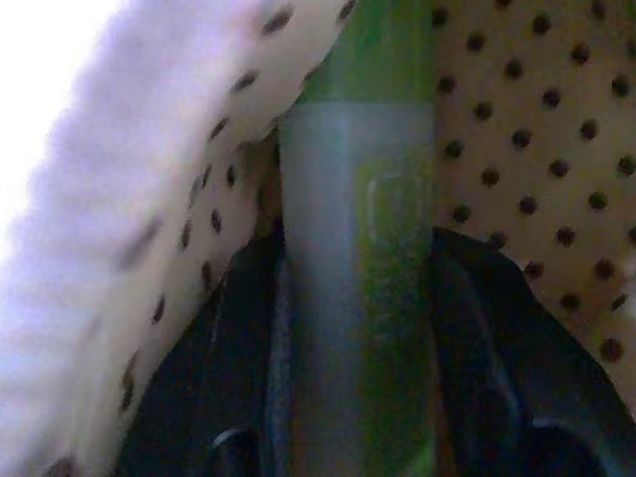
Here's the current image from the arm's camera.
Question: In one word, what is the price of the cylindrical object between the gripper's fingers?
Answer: Unknown

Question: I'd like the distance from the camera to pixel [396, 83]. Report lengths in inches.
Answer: around 3.2 inches

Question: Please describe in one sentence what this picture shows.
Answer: The picture shows a green and whitish cylindrical object, resembling a marker, between the black fingers of a gripper, with pale, dark-spotted material around it.

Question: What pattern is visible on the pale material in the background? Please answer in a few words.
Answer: Small dark polka dots

